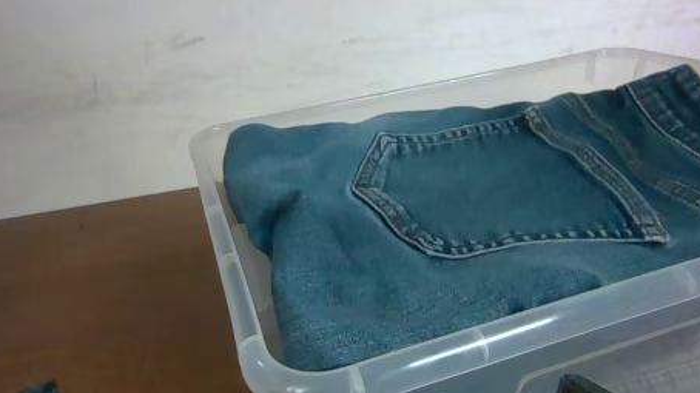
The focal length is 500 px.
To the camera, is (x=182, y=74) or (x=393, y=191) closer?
(x=393, y=191)

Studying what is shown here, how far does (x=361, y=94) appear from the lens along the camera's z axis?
2.004ft

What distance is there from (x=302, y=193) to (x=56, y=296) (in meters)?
0.30

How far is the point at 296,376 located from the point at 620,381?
161mm

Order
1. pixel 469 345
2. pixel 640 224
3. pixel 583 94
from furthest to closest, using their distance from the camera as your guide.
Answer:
pixel 583 94
pixel 640 224
pixel 469 345

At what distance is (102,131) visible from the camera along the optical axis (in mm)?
561

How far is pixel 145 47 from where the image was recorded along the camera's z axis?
1.756ft

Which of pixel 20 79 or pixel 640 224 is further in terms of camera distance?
pixel 20 79

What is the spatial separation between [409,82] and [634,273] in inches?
16.60

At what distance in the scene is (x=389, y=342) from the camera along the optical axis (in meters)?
0.19

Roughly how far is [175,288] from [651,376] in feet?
1.14

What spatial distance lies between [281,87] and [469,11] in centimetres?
23.2

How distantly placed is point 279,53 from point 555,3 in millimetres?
327

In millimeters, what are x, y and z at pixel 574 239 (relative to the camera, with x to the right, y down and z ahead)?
(115, 22, 264)

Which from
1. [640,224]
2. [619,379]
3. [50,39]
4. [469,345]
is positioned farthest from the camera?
[50,39]

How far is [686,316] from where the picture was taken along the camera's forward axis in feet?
0.70

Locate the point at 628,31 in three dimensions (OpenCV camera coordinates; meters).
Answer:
(0.339, -0.201, 0.648)

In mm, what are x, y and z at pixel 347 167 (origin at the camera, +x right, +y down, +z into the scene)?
(-2, -18, 314)

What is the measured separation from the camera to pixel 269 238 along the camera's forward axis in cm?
25.6

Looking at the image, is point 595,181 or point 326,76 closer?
point 595,181

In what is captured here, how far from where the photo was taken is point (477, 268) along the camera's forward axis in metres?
0.24

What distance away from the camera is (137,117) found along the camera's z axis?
1.849 feet

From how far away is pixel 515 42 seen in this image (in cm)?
62.4
